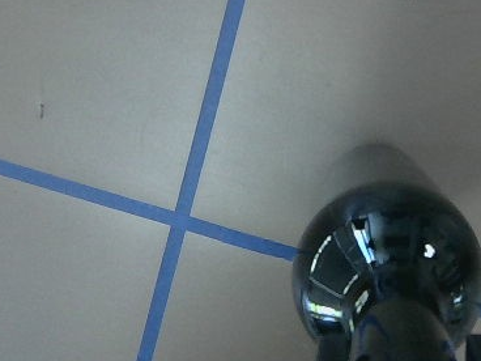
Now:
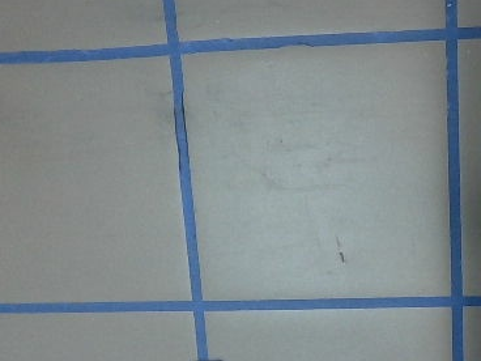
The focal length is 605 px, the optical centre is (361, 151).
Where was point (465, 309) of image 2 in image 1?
[188, 234]
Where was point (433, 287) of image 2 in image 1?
[154, 191]
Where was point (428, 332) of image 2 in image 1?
[129, 250]
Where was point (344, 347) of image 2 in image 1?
[12, 235]
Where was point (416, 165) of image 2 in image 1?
[176, 14]
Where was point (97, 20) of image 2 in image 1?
out of view
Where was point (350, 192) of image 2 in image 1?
[76, 23]
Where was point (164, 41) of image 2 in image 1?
out of view
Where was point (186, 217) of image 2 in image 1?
out of view
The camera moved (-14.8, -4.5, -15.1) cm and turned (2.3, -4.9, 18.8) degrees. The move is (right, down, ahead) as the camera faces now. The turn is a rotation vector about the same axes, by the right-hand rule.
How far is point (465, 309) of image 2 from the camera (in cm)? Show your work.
Match in image 1: (188, 234)
Lens distortion: small
Without the rotation = (188, 234) rotated by (-2.3, 4.9, -18.8) degrees = (280, 299)
Parallax in x = 280 - 465 = -185 px
Pixels from centre = 280 - 361 = -81 px
Depth = (focal length × move right - pixels from centre × move ahead) / parallax = (605 × (-14.8) - (-81) × (-15.1)) / (-185) = (-8954 - 1223.1) / (-185) = -10177.1 / (-185) = 55.0 cm
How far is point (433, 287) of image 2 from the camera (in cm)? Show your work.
Match in image 1: (154, 191)
Lens distortion: small
Without the rotation = (154, 191) rotated by (-2.3, 4.9, -18.8) degrees = (236, 269)
Parallax in x = 236 - 433 = -197 px
Pixels from centre = 236 - 361 = -125 px
Depth = (focal length × move right - pixels from centre × move ahead) / parallax = (605 × (-14.8) - (-125) × (-15.1)) / (-197) = (-8954 - 1887.5) / (-197) = -10841.5 / (-197) = 55.0 cm
